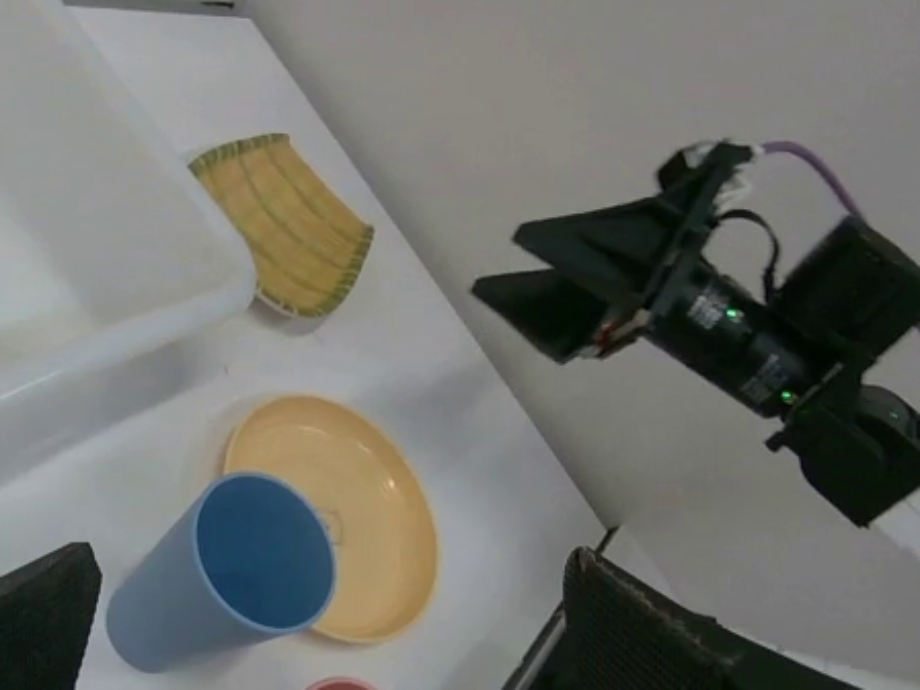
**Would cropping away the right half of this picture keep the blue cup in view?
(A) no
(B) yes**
(B) yes

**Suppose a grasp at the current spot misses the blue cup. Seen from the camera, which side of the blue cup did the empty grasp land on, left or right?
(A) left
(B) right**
(B) right

